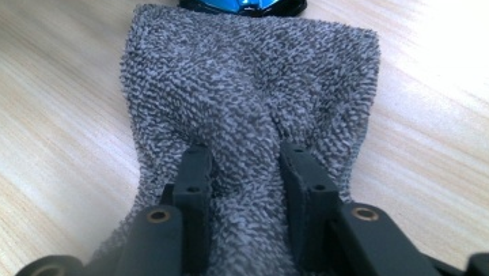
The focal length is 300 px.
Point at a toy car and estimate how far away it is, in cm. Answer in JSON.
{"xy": [247, 2], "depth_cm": 12.7}
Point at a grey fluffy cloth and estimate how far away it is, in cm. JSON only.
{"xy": [242, 83], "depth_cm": 9.8}
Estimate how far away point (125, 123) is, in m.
0.128
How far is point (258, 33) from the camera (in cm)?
11.0
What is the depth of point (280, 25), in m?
0.110
